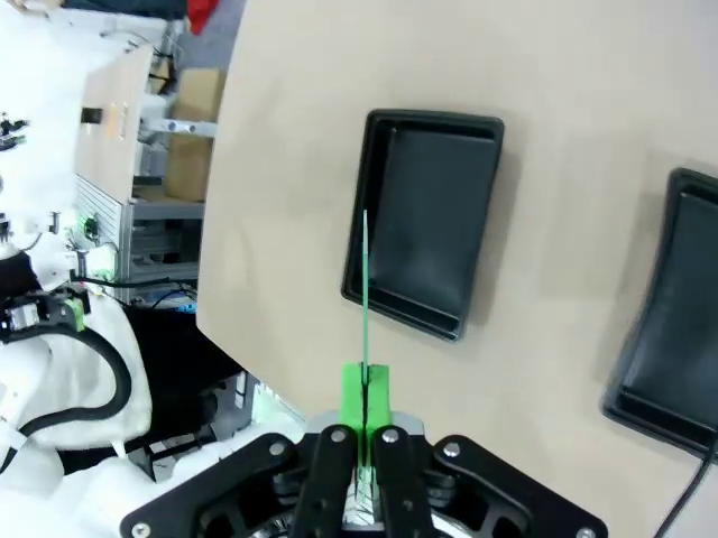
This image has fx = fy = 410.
Operator: For the log: distance between the surface at 267,458 and the surface at 95,48 (millimeters)?
Robot: 3289
Operator: Which has the larger depth value, the surface at 413,490 or the surface at 320,294?
Robot: surface at 320,294
Operator: Guess how far the surface at 351,342 is from the lens. [millimeters]
Robot: 445
